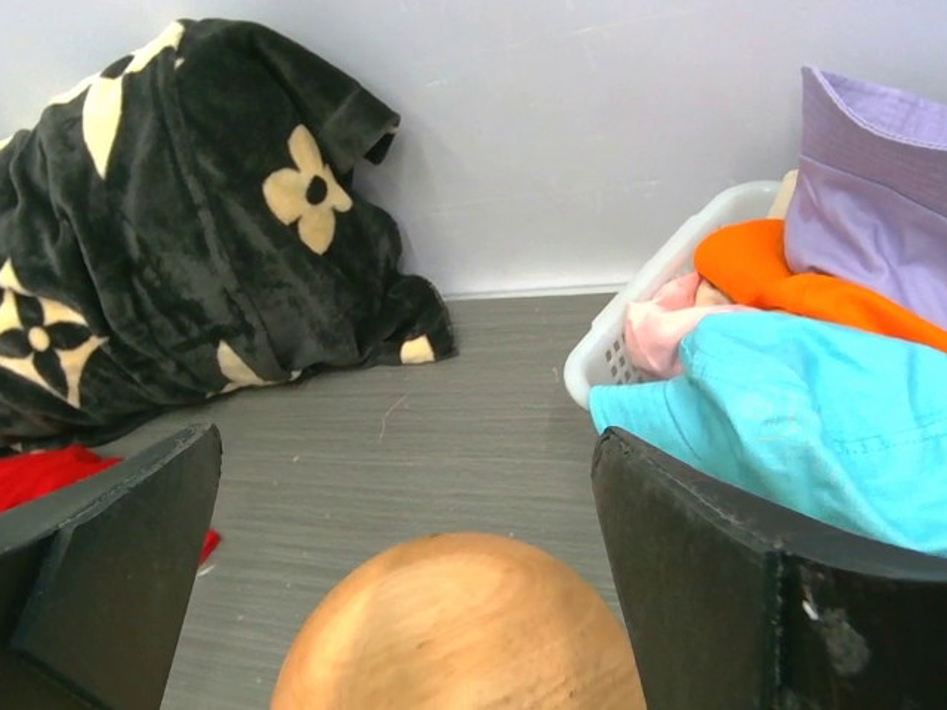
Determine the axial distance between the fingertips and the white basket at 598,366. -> 192 mm
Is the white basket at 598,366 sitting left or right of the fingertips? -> Right
